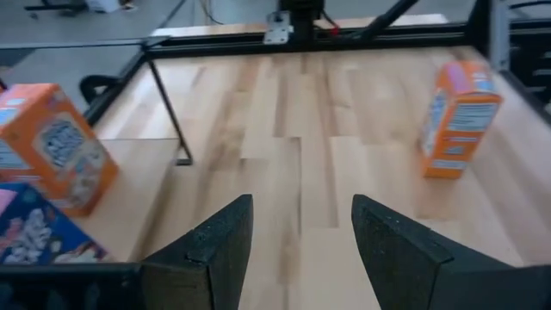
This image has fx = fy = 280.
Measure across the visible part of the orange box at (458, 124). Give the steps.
Real size ≈ 13.6 cm
Opposite edges: (443, 177), (477, 63)
Apparent size = √((477 - 443)² + (177 - 63)²) = 119 px
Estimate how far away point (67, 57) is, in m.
2.681
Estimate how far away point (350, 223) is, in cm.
32.2
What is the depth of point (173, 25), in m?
3.006
